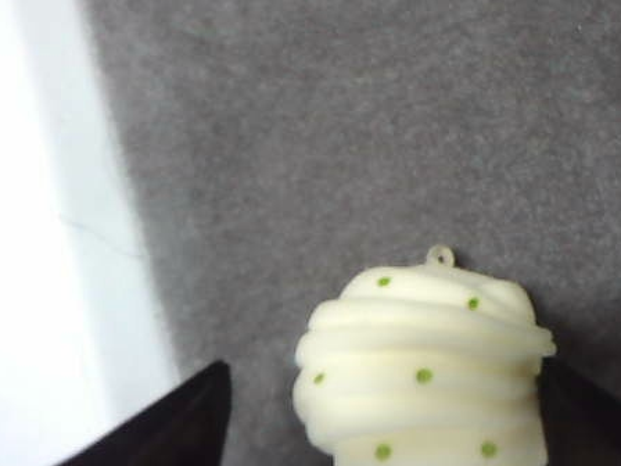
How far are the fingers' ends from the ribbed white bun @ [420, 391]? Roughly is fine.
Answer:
~9 mm
